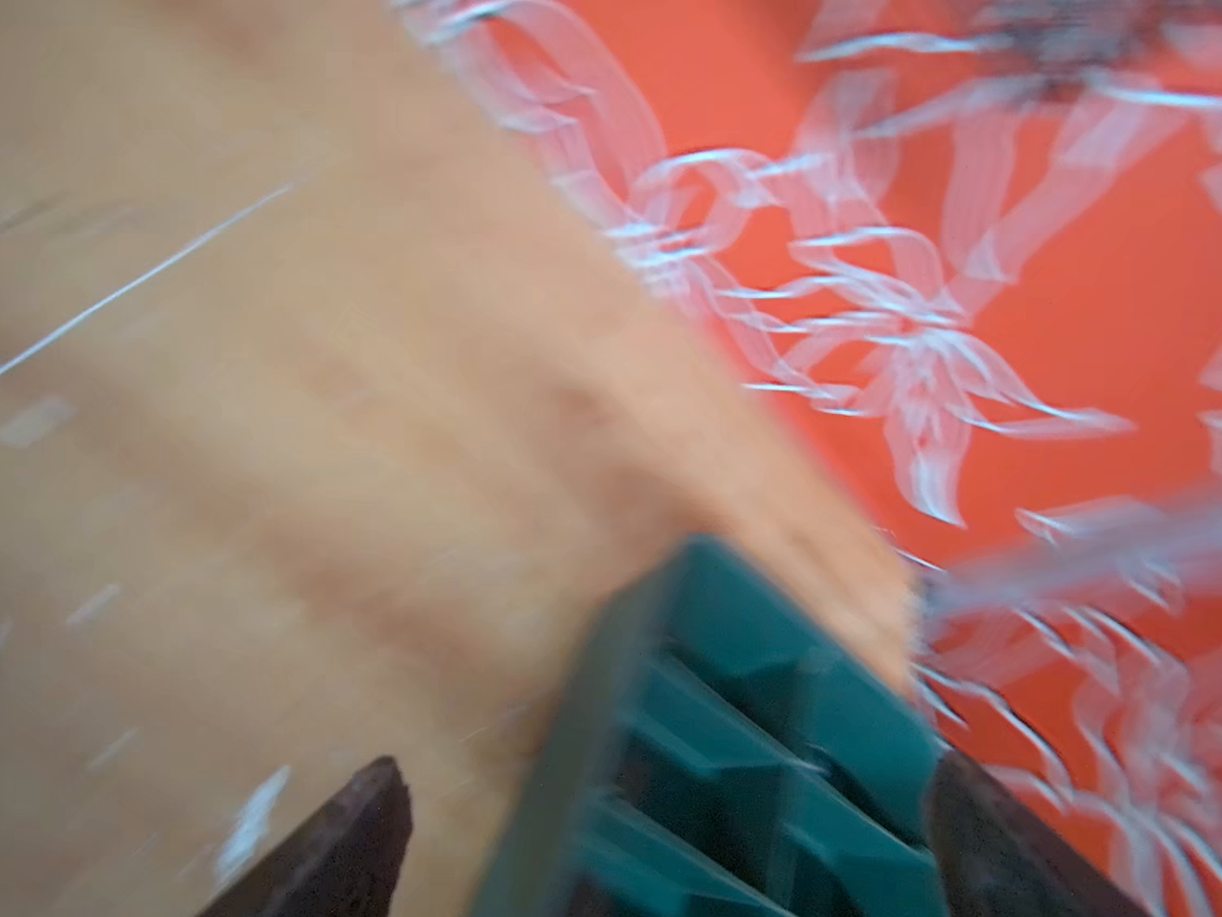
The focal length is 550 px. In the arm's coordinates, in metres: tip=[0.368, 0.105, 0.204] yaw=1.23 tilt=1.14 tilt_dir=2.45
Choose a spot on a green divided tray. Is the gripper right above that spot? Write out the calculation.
Green divided tray: pixel (718, 829)
Going straight down, the gripper lands at: (384, 811)
Offset right in the picture ≈ 0.169 m
Offset up in the picture ≈ -0.006 m
Picture right, in the arm's axes = (cos(yaw), sin(yaw)) = (cos(1.23), sin(1.23)) = (0.334, 0.942)
Picture up, in the arm's axes = (-sin(yaw), cos(yaw)) = (-0.942, 0.334)
Move = offset right * picture right + offset up * picture up = 0.169 * (0.334, 0.942) + (-0.006) * (-0.942, 0.334) = (0.062, 0.157) m
Target = tip + move = (0.368, 0.105) + (0.062, 0.157) = (0.430, 0.262) m
Distance to move = sqrt(0.062^2 + 0.157^2) = 0.169 m
Lined up (within 0.02 m)? 0.169 >= 0.02, so no
